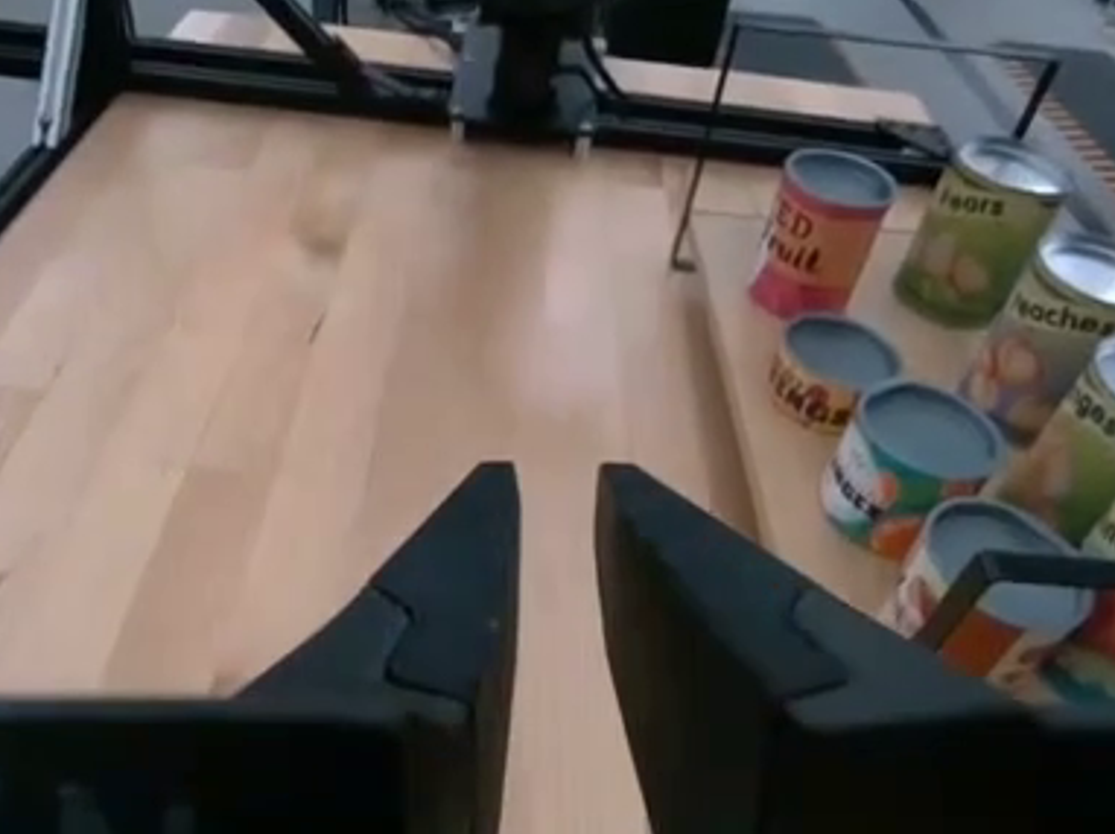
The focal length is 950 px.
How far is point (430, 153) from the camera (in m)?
0.78
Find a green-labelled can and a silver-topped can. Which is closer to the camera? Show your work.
Green-labelled can: pixel (1005, 188), depth ≈ 52.3 cm
Silver-topped can: pixel (1096, 290), depth ≈ 45.1 cm
Depths: 45.1 < 52.3
Closer to the camera: silver-topped can
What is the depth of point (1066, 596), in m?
0.36
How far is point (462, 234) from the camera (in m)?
0.69
